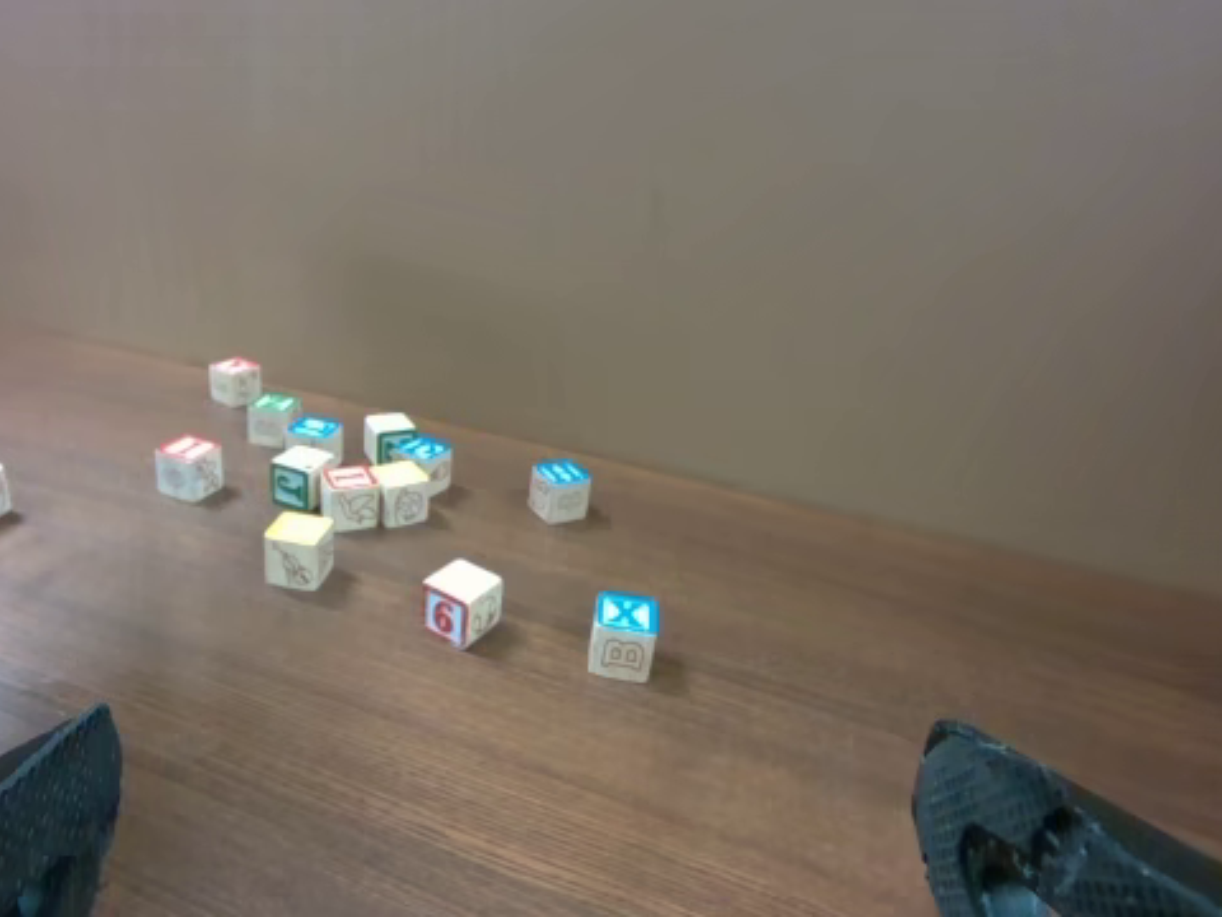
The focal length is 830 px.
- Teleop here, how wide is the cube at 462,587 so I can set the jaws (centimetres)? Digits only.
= 3.7
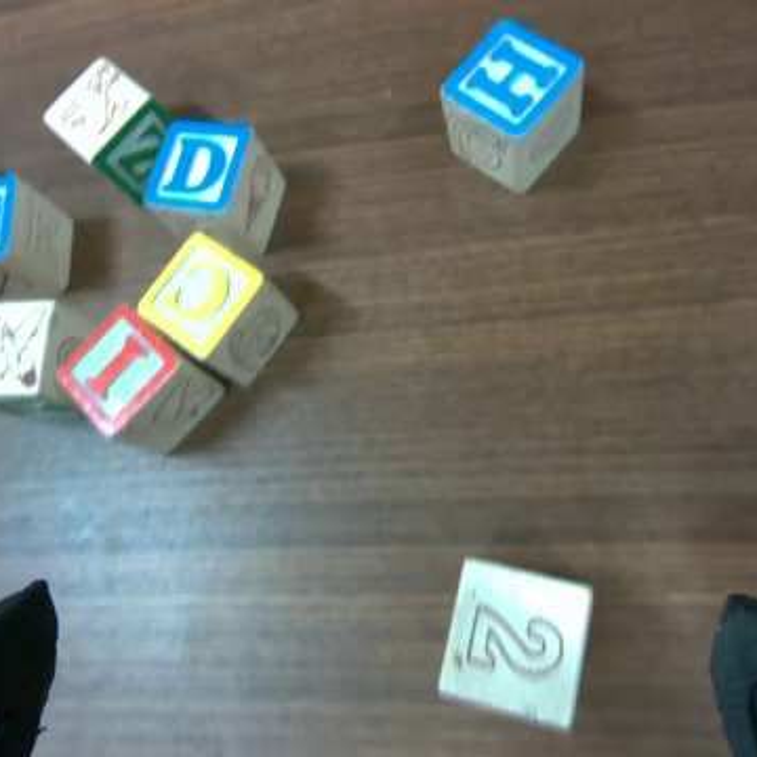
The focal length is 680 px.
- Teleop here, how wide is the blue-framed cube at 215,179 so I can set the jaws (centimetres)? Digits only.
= 4.0
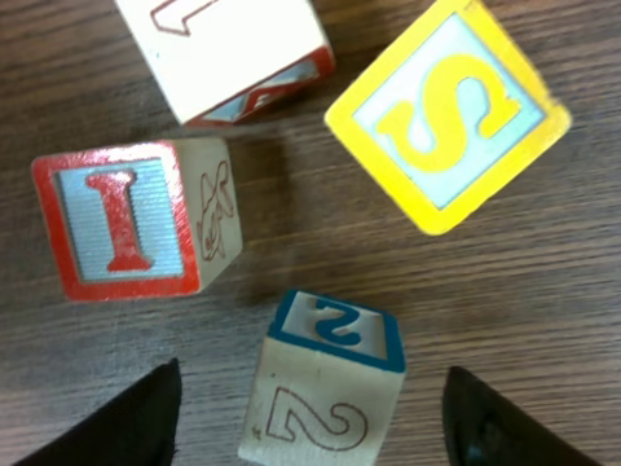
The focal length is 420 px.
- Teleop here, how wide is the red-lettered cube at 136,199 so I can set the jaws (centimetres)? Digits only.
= 3.9
